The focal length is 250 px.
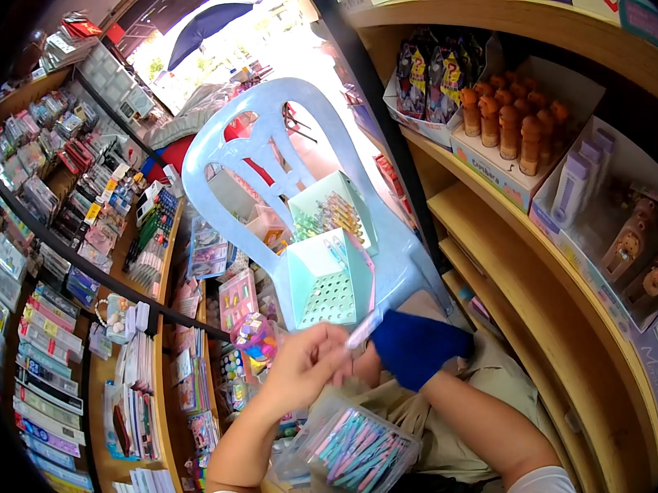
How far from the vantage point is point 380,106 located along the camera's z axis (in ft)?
1.242

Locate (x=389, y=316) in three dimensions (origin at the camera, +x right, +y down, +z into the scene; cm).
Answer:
(8.6, 10.0, 34.5)

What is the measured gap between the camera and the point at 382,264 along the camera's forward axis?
0.567m

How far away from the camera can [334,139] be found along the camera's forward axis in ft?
2.020

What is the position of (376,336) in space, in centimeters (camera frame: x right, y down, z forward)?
(6.5, 12.8, 33.7)

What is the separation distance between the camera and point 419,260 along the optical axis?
0.581 meters

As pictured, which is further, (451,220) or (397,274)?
(397,274)

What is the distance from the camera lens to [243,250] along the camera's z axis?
0.692 metres

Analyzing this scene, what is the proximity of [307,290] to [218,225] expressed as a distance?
300mm

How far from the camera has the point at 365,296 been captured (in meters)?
0.497

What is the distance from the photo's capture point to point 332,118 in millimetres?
568

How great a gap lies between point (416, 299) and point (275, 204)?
633mm

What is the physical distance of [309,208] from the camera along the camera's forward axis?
0.601m

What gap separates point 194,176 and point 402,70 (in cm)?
55.7

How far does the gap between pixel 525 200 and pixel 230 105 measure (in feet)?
2.274

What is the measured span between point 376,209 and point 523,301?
0.441 meters

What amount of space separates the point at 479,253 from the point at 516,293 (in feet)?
0.337

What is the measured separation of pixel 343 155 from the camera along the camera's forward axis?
639mm

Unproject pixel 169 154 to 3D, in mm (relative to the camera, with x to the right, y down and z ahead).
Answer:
(-997, -559, 1263)
